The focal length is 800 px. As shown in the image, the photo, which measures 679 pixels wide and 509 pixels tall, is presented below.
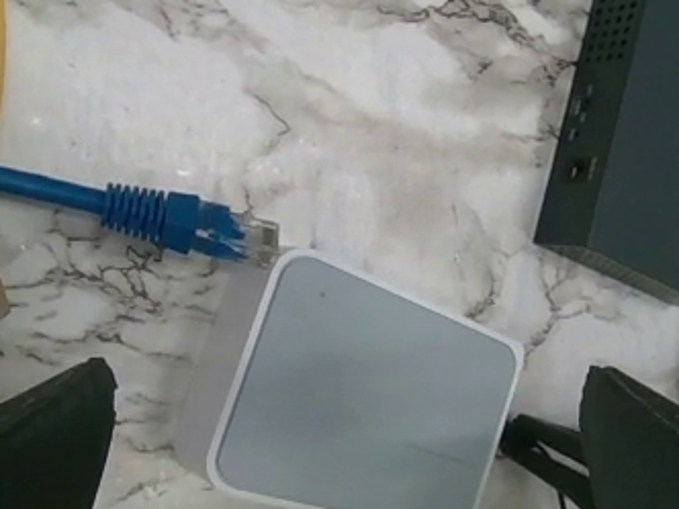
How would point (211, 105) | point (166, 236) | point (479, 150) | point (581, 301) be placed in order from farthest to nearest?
point (581, 301), point (479, 150), point (211, 105), point (166, 236)

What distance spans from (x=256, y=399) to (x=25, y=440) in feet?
0.330

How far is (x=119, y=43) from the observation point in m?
0.209

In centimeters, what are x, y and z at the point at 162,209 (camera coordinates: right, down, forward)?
(-4.2, -1.0, 19.2)

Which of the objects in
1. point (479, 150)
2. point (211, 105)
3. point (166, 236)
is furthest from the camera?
point (479, 150)

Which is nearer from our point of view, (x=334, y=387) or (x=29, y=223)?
(x=29, y=223)

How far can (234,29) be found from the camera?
0.226 metres

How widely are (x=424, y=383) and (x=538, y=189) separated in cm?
9.7

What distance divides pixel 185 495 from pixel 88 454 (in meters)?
0.092

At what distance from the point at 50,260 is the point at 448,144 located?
13.6 cm

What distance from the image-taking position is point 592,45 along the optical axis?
0.305 m

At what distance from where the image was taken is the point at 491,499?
0.296m

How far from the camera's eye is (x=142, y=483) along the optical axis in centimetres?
21.8

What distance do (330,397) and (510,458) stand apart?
9.4 centimetres

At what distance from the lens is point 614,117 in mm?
285

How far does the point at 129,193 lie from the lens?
0.192 metres

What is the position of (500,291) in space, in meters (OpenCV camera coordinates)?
(0.059, 0.014, 0.291)

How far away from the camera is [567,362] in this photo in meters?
0.315

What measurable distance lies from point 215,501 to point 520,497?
0.131 m

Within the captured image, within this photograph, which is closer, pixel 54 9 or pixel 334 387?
pixel 54 9

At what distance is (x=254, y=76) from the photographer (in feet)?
0.757

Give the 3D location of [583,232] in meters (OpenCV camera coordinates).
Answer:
(0.087, -0.008, 0.282)

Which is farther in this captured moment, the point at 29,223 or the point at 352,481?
the point at 352,481
